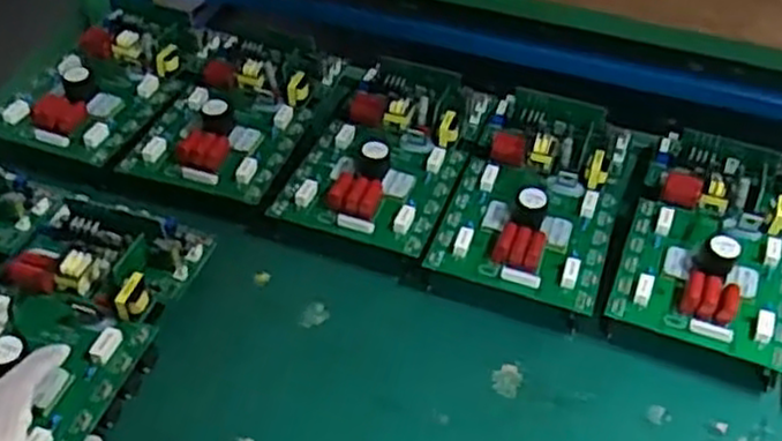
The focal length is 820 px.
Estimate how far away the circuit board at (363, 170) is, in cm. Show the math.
Edges: (426, 65), (344, 238)
Physical size ~ 16.1 cm
Size in the image = sqrt((426 - 344)**2 + (238 - 65)**2) = 191 px
Depth = focal length * physical size / size in the image = 820 * 16.1 / 191 = 69.1 cm
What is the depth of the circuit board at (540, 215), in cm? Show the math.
Edges: (562, 96), (505, 291)
Physical size ~ 16.1 cm
Size in the image = sqrt((562 - 505)**2 + (291 - 96)**2) = 203 px
Depth = focal length * physical size / size in the image = 820 * 16.1 / 203 = 65.0 cm
